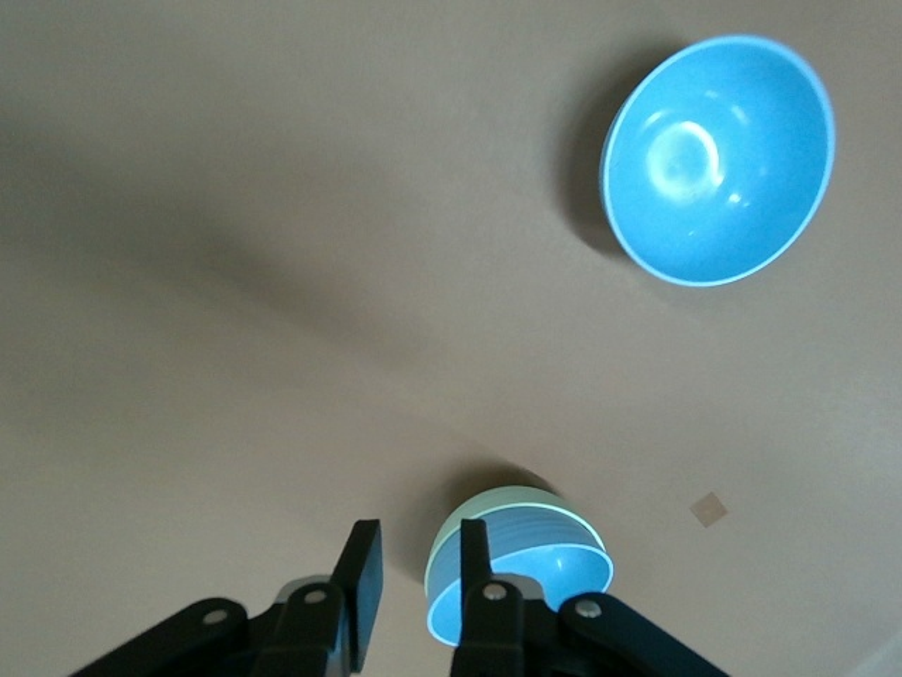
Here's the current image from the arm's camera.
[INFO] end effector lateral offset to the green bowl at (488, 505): Right 33 mm.
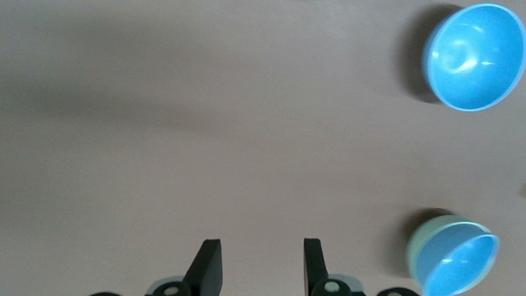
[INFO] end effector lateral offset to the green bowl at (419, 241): Right 210 mm.
